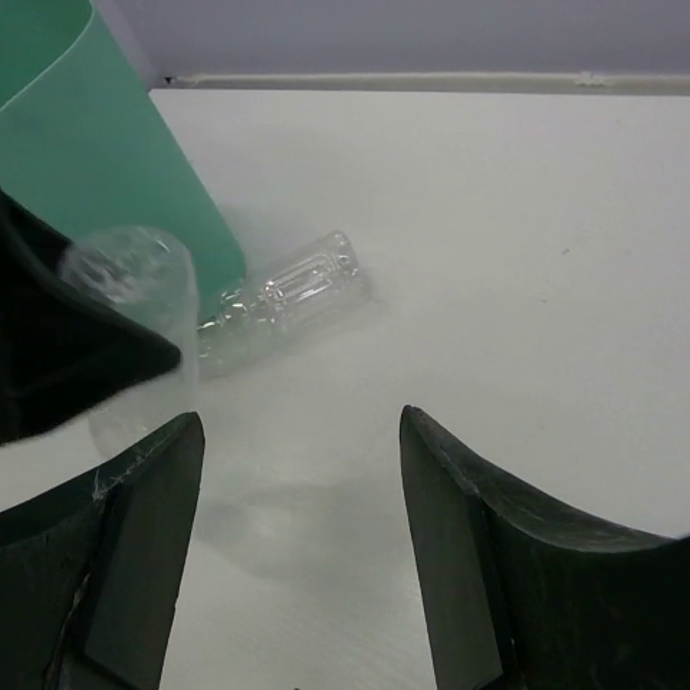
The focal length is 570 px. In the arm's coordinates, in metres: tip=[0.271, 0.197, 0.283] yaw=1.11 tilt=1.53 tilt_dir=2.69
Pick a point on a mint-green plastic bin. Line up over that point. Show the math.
Mint-green plastic bin: pixel (74, 140)
Going straight down, the gripper lands at: (458, 624)
Gap right in the picture ≈ -0.170 m
Gap up in the picture ≈ 0.257 m
Picture right, in the arm's axes = (cos(yaw), sin(yaw)) = (cos(1.11), sin(1.11)) = (0.445, 0.896)
Picture up, in the arm's axes = (-sin(yaw), cos(yaw)) = (-0.896, 0.445)
Move = gap right × picture right + gap up × picture up = -0.170 × (0.445, 0.896) + 0.257 × (-0.896, 0.445) = (-0.306, -0.038) m
Target = tip + move = (0.271, 0.197) + (-0.306, -0.038) = (-0.035, 0.159) m
Distance to move = √((-0.306)² + (-0.038)²) = 0.308 m
Already lined up (within 0.02 m)? 0.308 ≥ 0.02, so no
